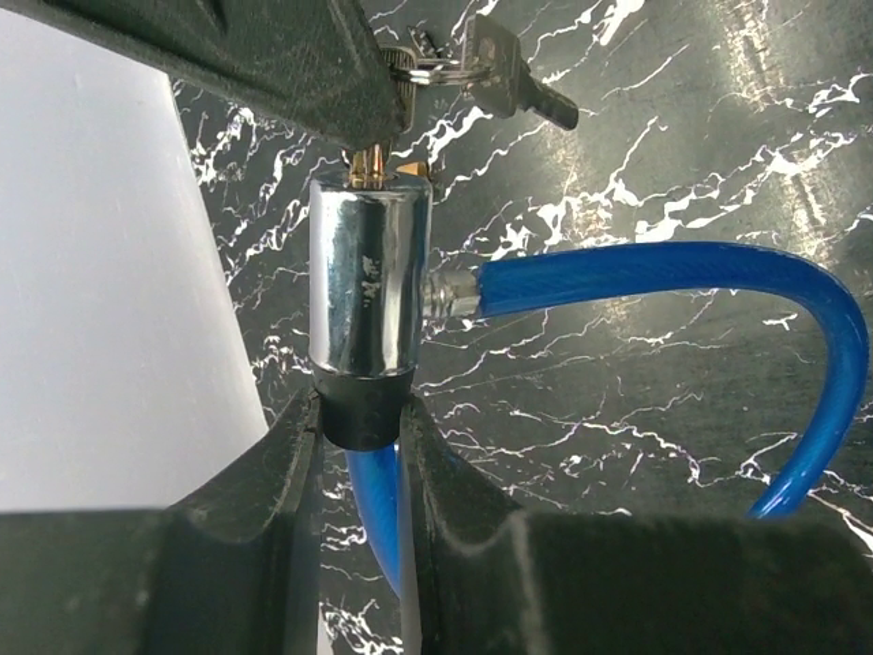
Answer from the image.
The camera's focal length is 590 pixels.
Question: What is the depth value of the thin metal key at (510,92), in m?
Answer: 0.120

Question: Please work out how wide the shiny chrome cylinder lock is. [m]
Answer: 0.023

